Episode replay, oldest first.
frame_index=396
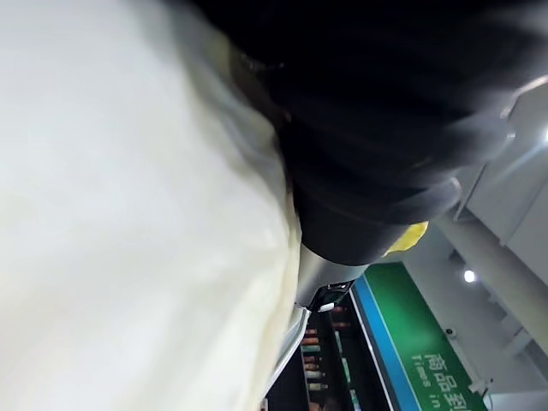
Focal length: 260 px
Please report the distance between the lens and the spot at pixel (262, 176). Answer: Roughly 74 mm.
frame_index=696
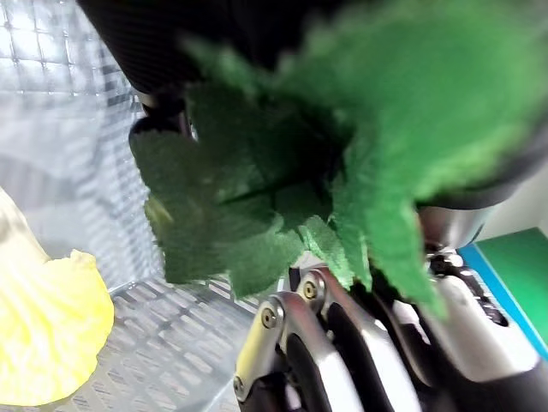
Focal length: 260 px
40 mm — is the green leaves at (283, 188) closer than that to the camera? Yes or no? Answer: No.
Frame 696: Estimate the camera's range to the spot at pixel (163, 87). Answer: Roughly 70 mm.
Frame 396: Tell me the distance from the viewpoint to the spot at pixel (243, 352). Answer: Roughly 91 mm.
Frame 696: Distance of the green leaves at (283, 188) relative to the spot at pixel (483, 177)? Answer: Roughly 54 mm.
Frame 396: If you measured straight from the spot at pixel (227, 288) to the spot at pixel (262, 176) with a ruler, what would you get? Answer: Roughly 41 mm.
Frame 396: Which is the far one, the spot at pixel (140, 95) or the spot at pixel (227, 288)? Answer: The spot at pixel (227, 288).
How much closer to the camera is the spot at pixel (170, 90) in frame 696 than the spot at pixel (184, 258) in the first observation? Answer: 24 mm.
